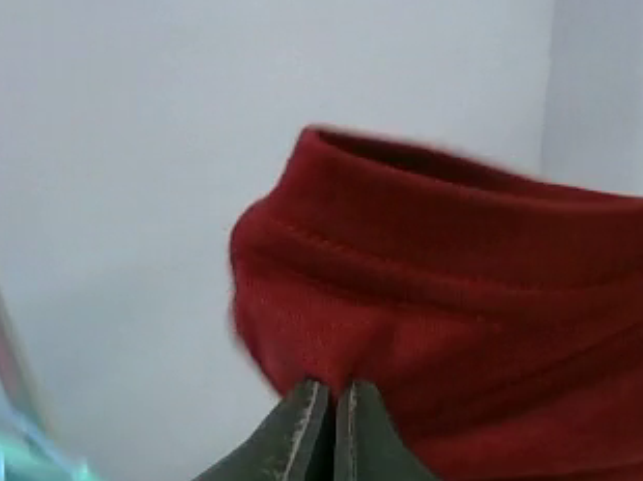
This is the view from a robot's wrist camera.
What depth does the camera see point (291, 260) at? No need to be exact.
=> Its depth is about 165 mm.
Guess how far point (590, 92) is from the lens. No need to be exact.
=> The camera is 922 mm from point (590, 92).
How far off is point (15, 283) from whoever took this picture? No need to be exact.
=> Maybe 683 mm.
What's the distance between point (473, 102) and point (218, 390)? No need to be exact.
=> I get 421 mm.
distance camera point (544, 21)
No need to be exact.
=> I'd estimate 925 mm.
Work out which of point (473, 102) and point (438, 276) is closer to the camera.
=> Point (438, 276) sits closer.
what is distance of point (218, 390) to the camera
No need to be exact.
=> About 853 mm.
